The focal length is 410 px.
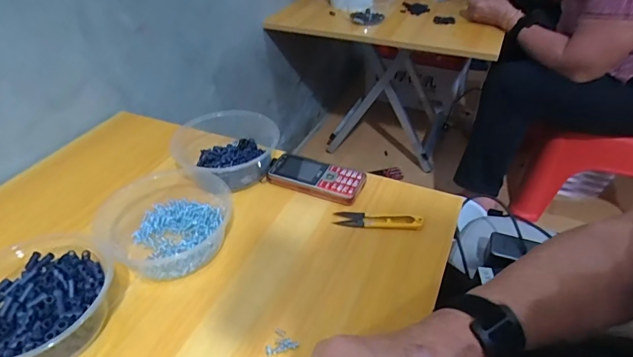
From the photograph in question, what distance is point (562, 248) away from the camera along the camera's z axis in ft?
1.078

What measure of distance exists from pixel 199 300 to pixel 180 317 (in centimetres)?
2.4

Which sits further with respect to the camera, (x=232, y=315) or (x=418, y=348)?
(x=232, y=315)

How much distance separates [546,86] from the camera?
90.2 centimetres

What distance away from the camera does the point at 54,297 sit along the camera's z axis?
38.3 centimetres

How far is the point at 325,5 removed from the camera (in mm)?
1173

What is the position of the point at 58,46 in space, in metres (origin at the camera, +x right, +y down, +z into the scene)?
(-0.385, -0.196, 0.611)

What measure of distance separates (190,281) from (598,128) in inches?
38.69

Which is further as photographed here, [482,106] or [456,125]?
[456,125]

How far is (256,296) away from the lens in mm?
423

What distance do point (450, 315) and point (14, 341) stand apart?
14.50 inches

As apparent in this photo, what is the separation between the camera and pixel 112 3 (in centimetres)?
68.0

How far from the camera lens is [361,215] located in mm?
511

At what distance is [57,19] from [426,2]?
0.943 meters

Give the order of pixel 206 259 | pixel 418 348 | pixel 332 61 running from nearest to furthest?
pixel 418 348
pixel 206 259
pixel 332 61

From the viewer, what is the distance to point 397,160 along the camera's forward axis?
1431mm

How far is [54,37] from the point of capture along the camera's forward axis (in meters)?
0.604

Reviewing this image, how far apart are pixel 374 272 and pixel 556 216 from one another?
0.993m

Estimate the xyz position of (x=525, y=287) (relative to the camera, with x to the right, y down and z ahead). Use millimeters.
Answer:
(154, 80, 303)

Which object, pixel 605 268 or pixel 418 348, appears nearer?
pixel 418 348

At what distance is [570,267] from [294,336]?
0.243 m

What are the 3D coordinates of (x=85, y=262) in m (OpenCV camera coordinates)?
(-0.227, 0.083, 0.403)

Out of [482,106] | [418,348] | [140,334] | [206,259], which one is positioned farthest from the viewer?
[482,106]
